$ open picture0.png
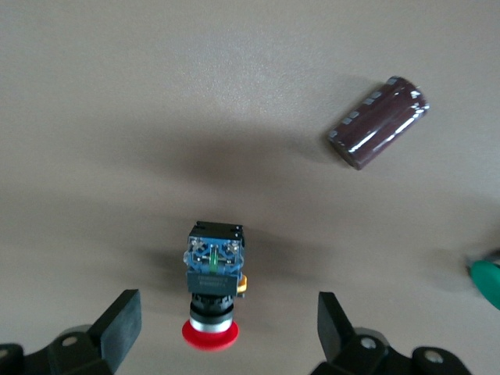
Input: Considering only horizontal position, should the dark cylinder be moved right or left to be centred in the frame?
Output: left
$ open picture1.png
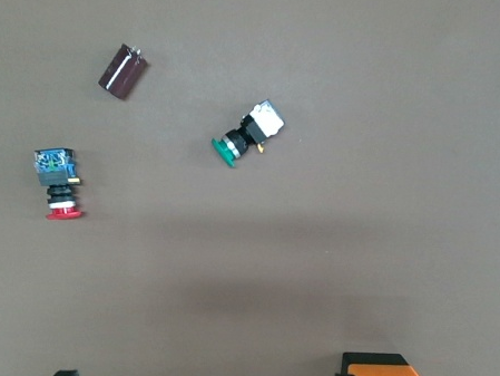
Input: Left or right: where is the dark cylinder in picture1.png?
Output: left
